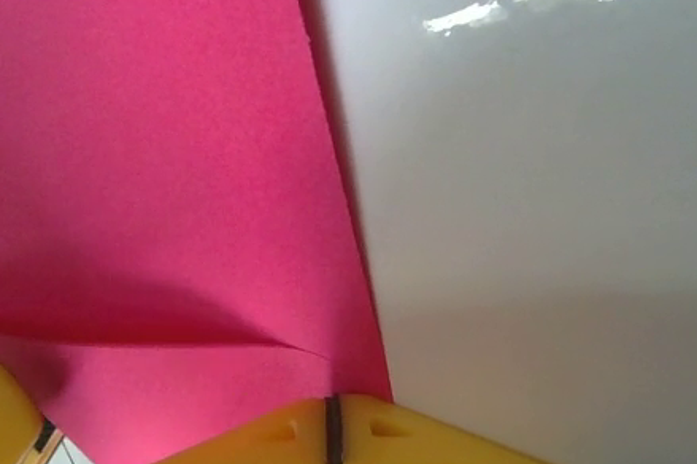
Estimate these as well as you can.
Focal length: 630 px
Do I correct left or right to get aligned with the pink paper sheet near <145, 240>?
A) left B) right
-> A
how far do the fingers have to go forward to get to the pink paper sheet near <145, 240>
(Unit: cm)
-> 2.3 centimetres
